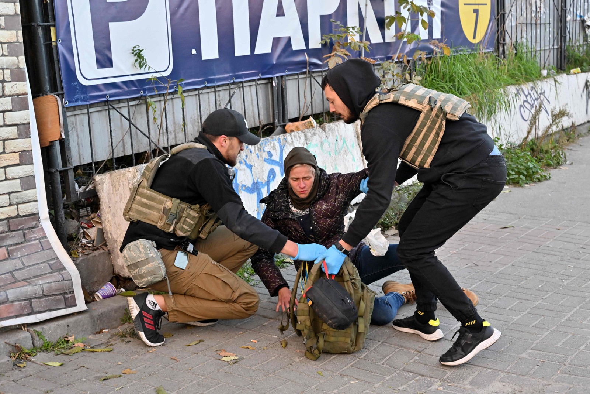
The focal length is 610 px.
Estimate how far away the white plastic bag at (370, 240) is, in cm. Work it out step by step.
Edge pixels: (344, 216), (387, 251)
Actual size ≈ 35.9 cm
Size in pixels = √((387 - 344)² + (251 - 216)²) = 55 px
Depth = focal length · actual size / size in pixels = 610 · 35.9 / 55 = 398.2 cm
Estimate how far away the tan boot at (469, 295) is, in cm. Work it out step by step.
Edge pixels: (462, 288), (476, 306)
Actual size ≈ 15.5 cm
Size in pixels = √((476 - 462)² + (306 - 288)²) = 23 px
Depth = focal length · actual size / size in pixels = 610 · 15.5 / 23 = 411.1 cm
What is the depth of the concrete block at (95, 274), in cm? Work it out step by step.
Edge pixels: (82, 255), (95, 292)
Actual size ≈ 28.2 cm
Size in pixels = √((95 - 82)² + (292 - 255)²) = 39 px
Depth = focal length · actual size / size in pixels = 610 · 28.2 / 39 = 441.1 cm
